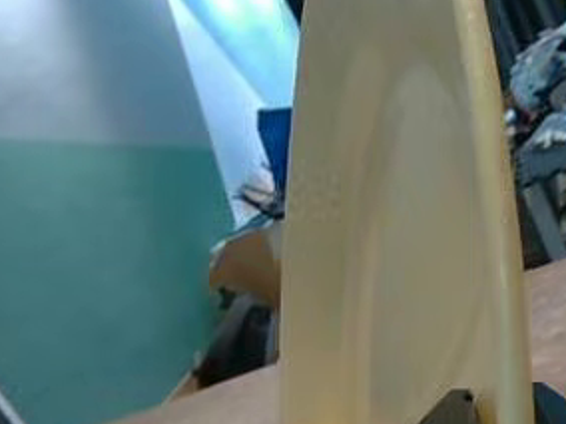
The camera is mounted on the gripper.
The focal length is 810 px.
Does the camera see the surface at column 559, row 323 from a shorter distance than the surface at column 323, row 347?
no
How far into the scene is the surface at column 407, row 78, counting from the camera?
15.1 centimetres
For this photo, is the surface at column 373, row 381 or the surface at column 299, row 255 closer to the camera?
the surface at column 373, row 381
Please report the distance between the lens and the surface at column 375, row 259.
17.7 centimetres
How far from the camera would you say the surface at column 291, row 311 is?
21.3 centimetres
